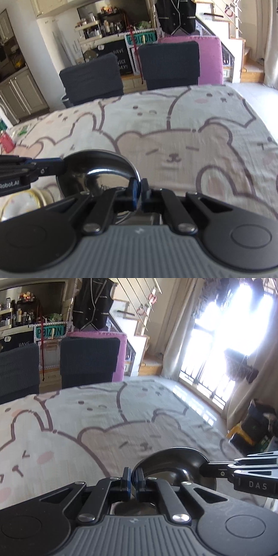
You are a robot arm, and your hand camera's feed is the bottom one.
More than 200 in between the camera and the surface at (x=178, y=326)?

No

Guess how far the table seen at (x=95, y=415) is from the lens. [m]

0.473 m

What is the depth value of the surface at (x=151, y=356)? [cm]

302.9 cm

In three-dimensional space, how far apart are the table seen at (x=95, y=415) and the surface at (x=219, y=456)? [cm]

41.2 cm

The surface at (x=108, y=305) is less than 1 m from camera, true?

No

